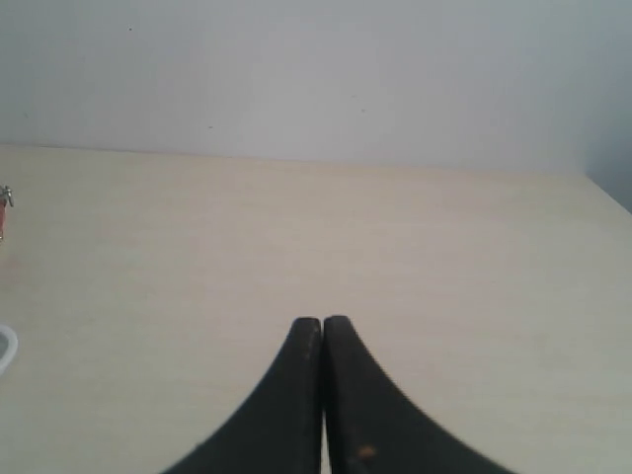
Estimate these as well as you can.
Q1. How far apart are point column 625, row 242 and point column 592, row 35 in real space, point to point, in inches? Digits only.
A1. 10.4

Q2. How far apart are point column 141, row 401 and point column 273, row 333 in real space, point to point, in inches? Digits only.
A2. 4.2

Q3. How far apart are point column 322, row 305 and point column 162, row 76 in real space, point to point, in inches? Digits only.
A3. 15.7

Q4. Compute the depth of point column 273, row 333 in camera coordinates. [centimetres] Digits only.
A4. 38.7

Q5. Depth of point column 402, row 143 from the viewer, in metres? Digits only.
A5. 0.691

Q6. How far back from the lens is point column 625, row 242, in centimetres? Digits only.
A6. 55.6

